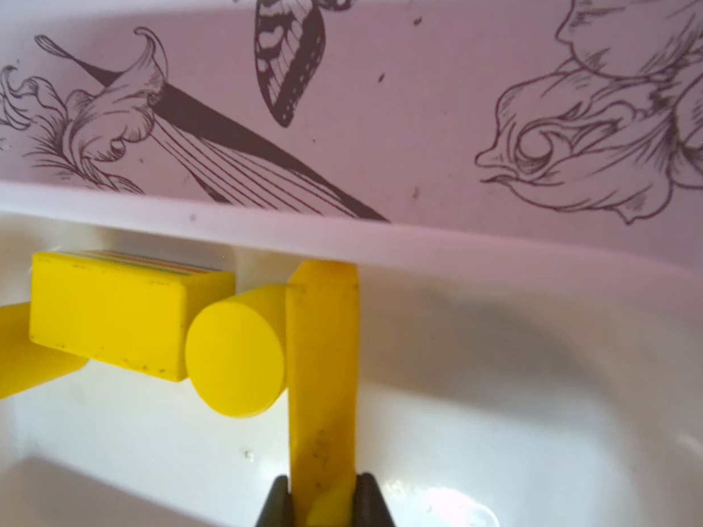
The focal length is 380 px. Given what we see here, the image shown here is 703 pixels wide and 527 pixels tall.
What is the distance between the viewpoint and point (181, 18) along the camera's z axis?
0.130 meters

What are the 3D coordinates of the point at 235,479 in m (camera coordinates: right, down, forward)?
(-0.044, 0.075, 0.136)

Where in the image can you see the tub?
(140, 206)

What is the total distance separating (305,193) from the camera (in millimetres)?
125

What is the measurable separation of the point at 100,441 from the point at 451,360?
0.474 ft

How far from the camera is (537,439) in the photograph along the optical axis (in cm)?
11.3

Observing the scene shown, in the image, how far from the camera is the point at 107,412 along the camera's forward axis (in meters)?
0.147

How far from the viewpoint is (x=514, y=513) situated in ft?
0.380

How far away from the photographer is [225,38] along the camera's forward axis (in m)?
0.127

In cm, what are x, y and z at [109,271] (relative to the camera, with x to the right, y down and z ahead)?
(-7.1, 0.2, 10.6)

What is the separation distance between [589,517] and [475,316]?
6.1 centimetres

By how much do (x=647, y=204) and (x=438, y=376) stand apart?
0.069 metres

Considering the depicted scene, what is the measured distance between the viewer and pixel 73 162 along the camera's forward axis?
0.471ft

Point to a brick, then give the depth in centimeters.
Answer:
[118, 312], 10.6 centimeters

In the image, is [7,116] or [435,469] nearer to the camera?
[435,469]

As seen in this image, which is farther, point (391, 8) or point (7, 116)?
point (7, 116)

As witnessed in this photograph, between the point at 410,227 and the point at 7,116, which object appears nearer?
the point at 410,227

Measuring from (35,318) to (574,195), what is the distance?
6.47 inches

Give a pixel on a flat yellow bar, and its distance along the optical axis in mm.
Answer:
[321, 371], 80 mm

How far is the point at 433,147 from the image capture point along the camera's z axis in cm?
11.6
